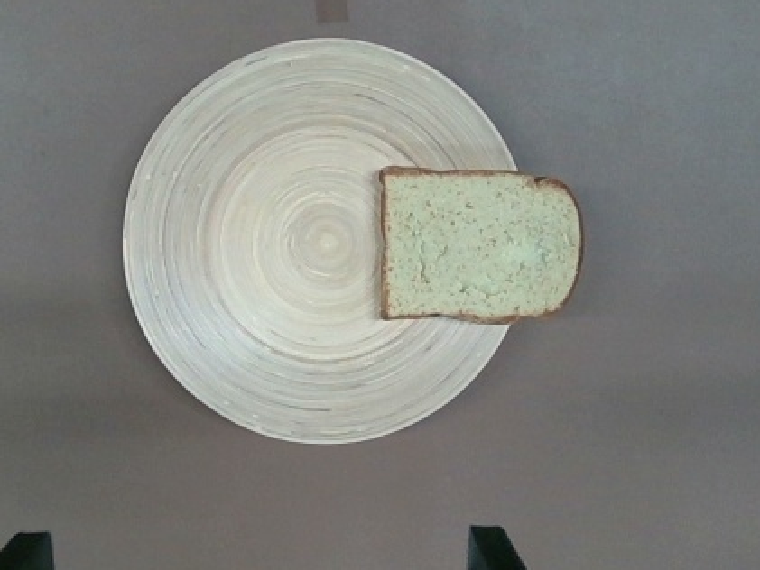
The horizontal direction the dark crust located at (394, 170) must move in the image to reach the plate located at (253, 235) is left.
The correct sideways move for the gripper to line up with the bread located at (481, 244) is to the right.
